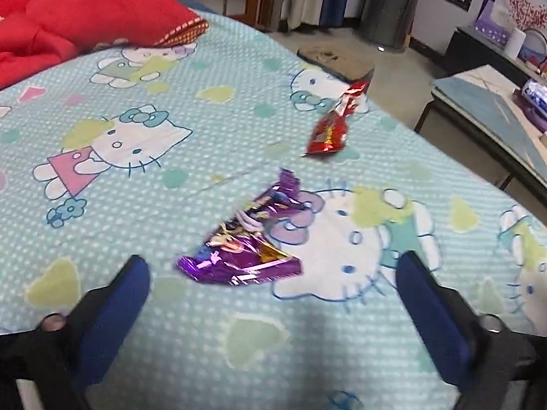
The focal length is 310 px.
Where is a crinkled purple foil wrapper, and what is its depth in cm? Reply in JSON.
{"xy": [236, 254], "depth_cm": 15.8}
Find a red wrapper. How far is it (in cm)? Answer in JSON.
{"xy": [329, 136], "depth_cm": 23.7}
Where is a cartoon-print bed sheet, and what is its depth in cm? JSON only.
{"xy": [300, 393], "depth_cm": 12.0}
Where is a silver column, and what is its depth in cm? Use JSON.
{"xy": [393, 8], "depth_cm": 184.2}
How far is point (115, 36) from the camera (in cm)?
30.0
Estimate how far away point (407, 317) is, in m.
0.15
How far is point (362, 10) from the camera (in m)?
2.07
